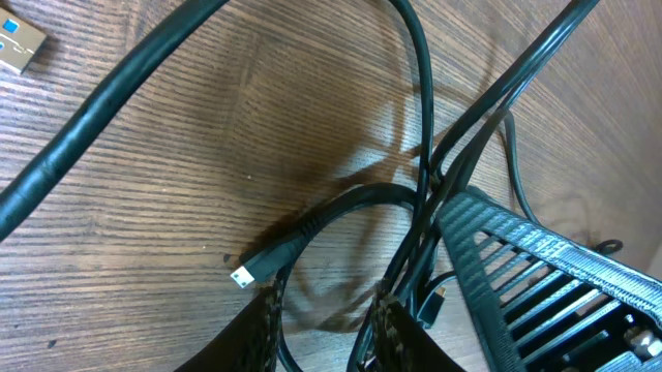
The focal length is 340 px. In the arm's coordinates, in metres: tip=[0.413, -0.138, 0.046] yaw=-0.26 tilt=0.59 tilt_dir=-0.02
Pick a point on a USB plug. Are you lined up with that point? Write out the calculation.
USB plug: pixel (22, 37)
Going straight down, the gripper lands at: (252, 229)
Error right in the image: about -0.059 m
Error up in the image: about 0.071 m
Image right, in the arm's axes = (cos(yaw), sin(yaw)) = (cos(-0.26), sin(-0.26)) = (0.966, -0.257)
Image up, in the arm's axes = (-sin(yaw), cos(yaw)) = (0.257, 0.966)
Move = error right * image right + error up * image up = -0.059 * (0.966, -0.257) + 0.071 * (0.257, 0.966) = (-0.039, 0.084) m
New position = tip + move = (0.413, -0.138) + (-0.039, 0.084) = (0.374, -0.054) m
Distance to move = sqrt((-0.039)^2 + 0.084^2) = 0.093 m
Lined up (within 0.02 m)? 0.093 >= 0.02, so no
